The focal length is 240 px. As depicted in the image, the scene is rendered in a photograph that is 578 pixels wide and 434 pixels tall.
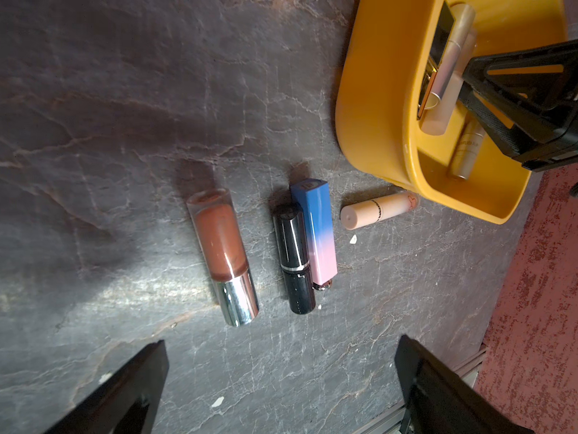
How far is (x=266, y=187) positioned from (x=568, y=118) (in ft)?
0.681

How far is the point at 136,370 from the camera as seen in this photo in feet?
0.250

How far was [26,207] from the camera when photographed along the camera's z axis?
0.094 metres

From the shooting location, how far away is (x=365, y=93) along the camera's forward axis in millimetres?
141

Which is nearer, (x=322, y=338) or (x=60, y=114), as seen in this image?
(x=60, y=114)

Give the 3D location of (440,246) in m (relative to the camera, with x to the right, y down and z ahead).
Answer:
(0.204, 0.037, 0.337)

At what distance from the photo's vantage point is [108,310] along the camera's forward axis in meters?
0.119

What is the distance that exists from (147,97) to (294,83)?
0.276 ft

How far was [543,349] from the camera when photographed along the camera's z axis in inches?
23.14

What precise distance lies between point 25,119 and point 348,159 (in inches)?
6.69

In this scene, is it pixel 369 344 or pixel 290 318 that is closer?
pixel 290 318

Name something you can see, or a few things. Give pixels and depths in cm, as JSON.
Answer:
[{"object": "blue-to-pink lipstick", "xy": [314, 229], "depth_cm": 16.3}, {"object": "black lipstick", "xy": [294, 259], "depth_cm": 16.0}, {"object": "peach tube", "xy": [376, 208], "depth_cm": 20.2}, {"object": "brown gloss tube", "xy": [223, 251], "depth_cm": 12.7}]

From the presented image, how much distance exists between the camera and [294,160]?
16.4 centimetres

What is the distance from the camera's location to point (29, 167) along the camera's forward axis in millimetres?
91

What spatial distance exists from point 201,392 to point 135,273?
96 mm

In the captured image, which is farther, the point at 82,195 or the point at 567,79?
the point at 567,79

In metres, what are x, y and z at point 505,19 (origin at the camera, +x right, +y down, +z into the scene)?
(0.182, -0.156, 0.209)

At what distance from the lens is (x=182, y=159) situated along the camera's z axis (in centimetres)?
12.3
